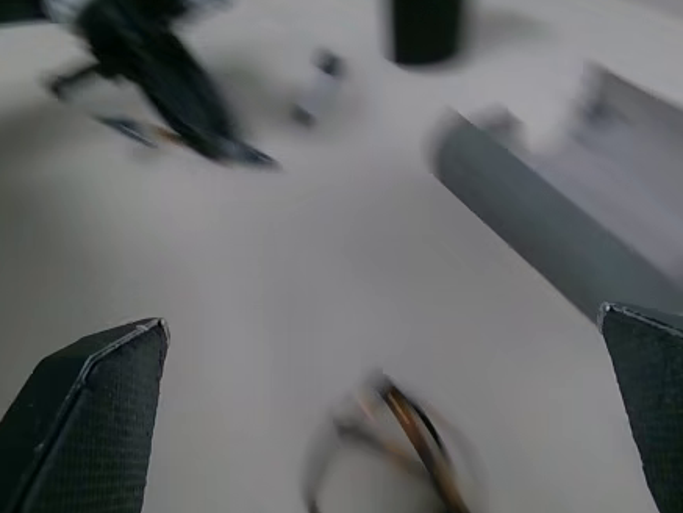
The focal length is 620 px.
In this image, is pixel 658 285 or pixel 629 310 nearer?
pixel 629 310

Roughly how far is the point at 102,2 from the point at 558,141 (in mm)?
264

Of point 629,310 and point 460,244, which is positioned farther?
point 460,244

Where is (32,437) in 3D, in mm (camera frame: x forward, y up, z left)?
(61, -18, 32)

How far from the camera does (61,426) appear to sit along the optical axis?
0.063m

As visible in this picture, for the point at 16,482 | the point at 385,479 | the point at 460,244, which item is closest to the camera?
the point at 16,482

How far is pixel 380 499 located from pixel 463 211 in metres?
0.174

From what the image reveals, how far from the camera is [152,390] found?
9.2cm

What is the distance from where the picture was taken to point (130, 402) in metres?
0.082

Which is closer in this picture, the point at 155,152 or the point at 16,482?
the point at 16,482

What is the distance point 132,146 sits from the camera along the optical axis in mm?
384

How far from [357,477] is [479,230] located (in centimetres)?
15.5

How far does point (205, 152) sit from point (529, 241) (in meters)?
0.187

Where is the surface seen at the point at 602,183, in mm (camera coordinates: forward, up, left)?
(333, 38, -138)

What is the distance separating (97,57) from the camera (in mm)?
347

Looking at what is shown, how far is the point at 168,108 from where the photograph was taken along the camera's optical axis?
13.64 inches

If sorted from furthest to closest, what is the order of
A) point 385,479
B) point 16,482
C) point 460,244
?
1. point 460,244
2. point 385,479
3. point 16,482

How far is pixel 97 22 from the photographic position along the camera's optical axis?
327mm

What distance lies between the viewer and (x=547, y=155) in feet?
1.181

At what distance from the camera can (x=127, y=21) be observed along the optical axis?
0.329 metres

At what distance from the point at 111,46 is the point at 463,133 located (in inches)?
7.61

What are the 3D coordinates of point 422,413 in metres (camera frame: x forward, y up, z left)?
(0.211, -0.054, -0.028)

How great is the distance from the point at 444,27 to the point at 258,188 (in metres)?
0.208
